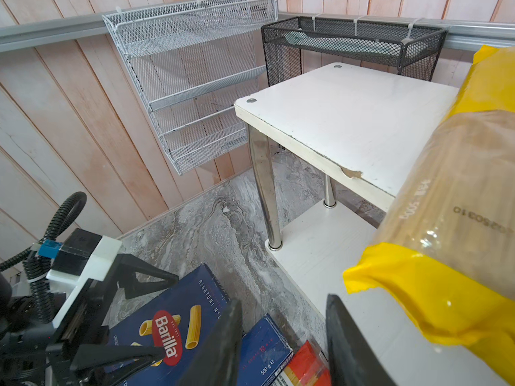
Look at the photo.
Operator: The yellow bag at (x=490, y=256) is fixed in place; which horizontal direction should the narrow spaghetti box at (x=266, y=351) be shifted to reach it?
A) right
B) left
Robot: A
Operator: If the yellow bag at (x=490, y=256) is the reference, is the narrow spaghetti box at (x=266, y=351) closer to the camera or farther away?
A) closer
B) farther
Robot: B
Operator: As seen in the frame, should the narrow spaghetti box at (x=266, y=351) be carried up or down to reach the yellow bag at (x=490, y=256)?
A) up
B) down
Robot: A
